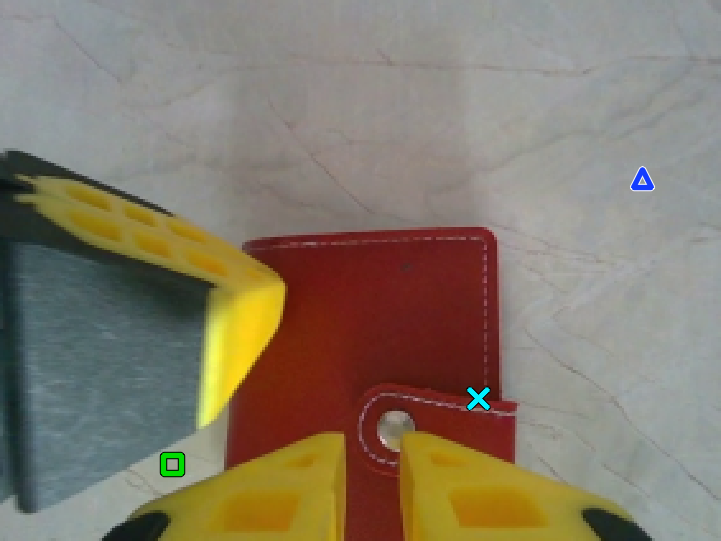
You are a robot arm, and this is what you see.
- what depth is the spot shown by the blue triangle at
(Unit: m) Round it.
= 0.13
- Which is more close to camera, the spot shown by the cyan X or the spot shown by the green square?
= spot shown by the cyan X
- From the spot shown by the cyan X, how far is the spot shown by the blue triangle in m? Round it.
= 0.07
